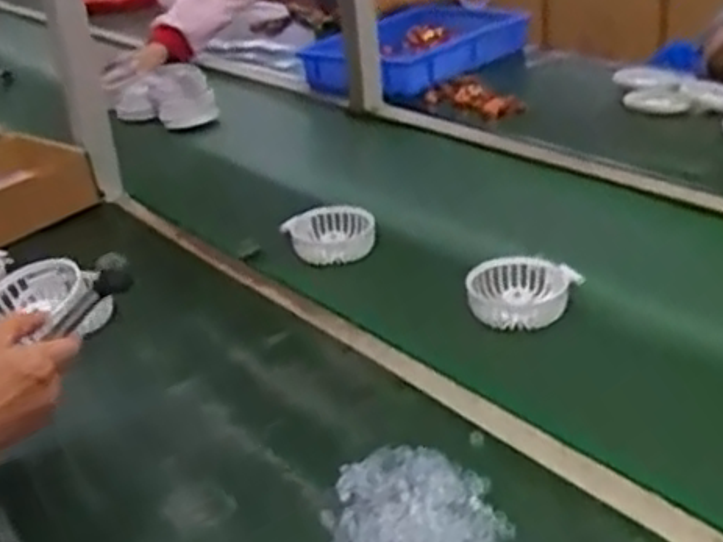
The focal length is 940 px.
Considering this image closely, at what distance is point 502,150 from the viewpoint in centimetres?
121.5

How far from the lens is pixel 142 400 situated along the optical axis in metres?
0.802

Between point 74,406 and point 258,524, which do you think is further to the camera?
point 74,406

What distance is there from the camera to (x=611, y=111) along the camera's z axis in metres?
1.323

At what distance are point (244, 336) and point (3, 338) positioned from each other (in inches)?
9.56

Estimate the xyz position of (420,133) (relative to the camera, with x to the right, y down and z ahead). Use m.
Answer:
(0.083, -0.196, 1.334)

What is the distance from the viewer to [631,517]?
24.36 inches

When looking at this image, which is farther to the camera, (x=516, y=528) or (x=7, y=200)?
(x=7, y=200)

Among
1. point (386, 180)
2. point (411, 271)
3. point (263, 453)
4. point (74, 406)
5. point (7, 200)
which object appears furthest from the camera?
point (386, 180)

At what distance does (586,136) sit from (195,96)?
57.3cm

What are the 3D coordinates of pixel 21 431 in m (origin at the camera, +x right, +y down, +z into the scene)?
(-0.238, 0.112, 0.652)

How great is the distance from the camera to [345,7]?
130.0 centimetres

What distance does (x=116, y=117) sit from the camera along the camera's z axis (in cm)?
150.0

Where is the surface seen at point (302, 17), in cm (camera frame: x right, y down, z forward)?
(-12.8, -53.7, 197.2)

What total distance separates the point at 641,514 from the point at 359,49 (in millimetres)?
871

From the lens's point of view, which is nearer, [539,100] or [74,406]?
[74,406]

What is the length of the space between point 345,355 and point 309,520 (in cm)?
19.9

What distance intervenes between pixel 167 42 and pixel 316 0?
1.247ft

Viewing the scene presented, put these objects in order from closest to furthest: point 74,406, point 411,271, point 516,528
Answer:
point 516,528
point 74,406
point 411,271

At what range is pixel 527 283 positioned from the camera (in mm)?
877

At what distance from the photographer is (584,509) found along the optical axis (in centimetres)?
62.7

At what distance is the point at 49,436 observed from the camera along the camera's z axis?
0.777 meters

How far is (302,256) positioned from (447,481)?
398 mm
